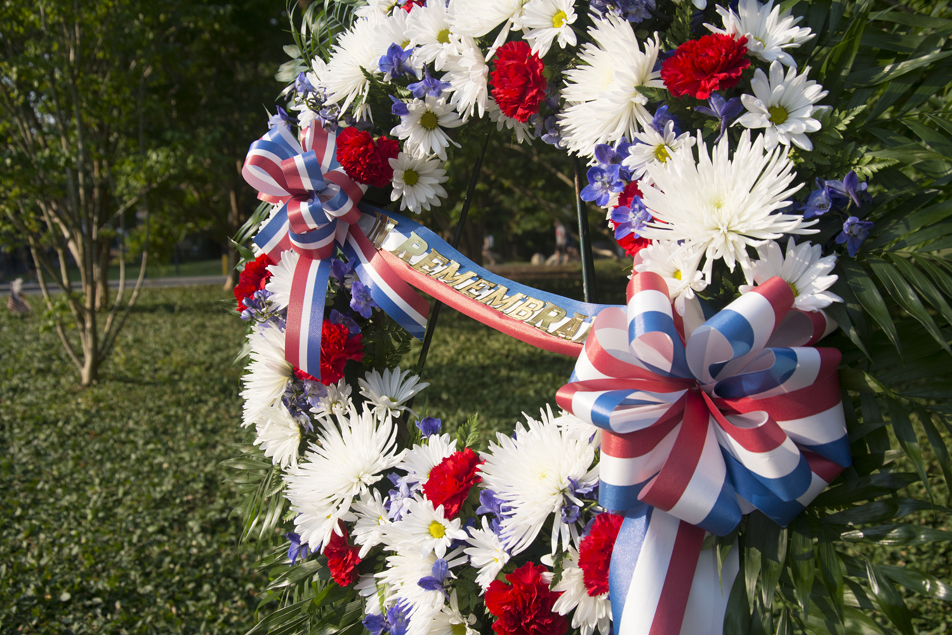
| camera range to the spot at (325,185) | 80.3 cm |
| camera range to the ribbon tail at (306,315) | 78.3 cm |
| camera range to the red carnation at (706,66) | 55.0 cm |
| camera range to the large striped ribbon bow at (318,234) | 80.8 cm |
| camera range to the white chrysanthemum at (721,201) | 53.1 cm |
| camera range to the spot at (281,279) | 82.8 cm |
